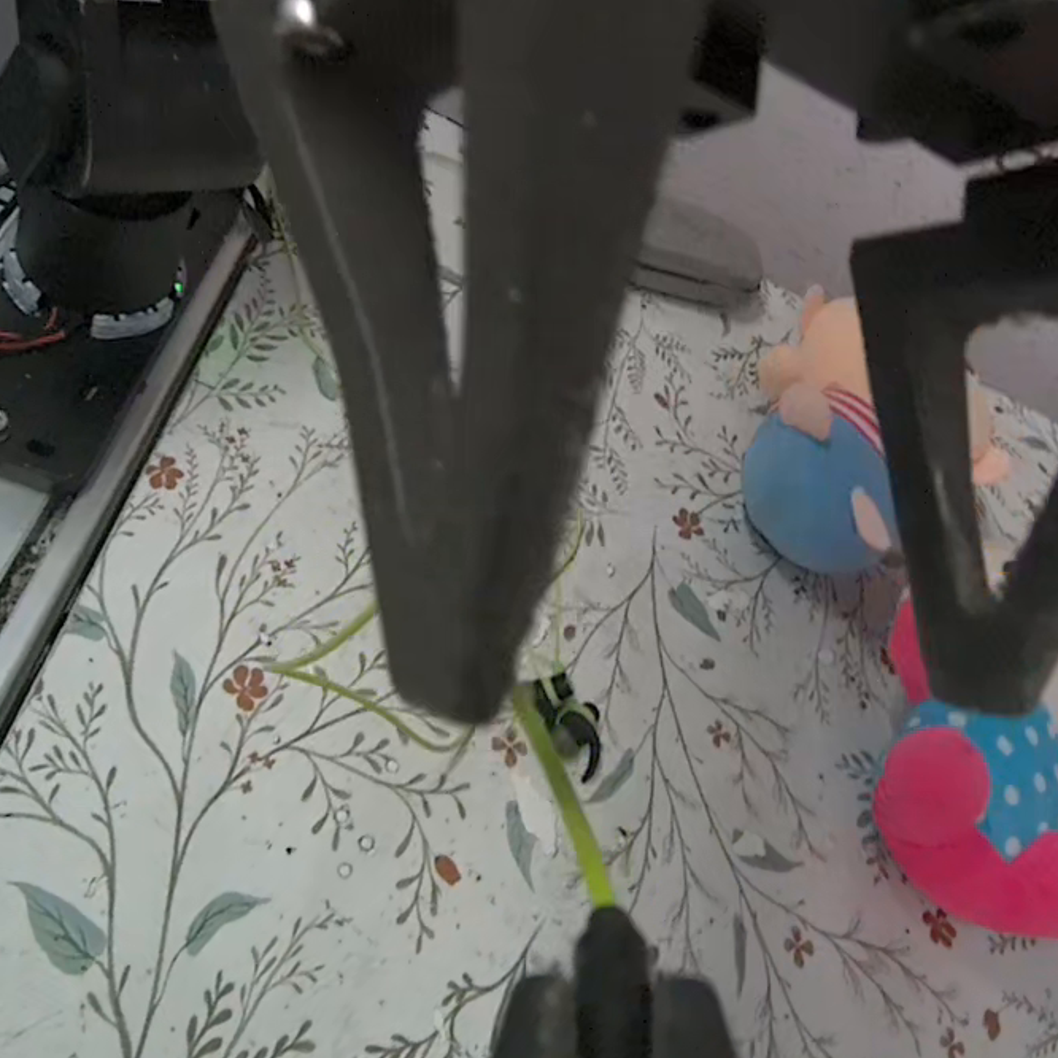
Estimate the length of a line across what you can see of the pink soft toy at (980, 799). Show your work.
Actual size ≈ 9.7 cm
Edges: (916, 883), (1051, 710)
Apparent size = √((1051 − 916)² + (883 − 710)²) = 219 px
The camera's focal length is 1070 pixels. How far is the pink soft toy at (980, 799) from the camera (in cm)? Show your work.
Distance from the camera = focal length × actual size ÷ apparent size = 1070 × 9.7 ÷ 219 = 47.4 cm
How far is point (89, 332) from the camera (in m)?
0.446
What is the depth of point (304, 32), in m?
0.114
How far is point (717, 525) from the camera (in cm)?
57.1
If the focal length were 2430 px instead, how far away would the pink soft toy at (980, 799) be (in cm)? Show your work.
Distance from the camera = focal length × actual size ÷ apparent size = 2430 × 9.7 ÷ 219 = 107.6 cm
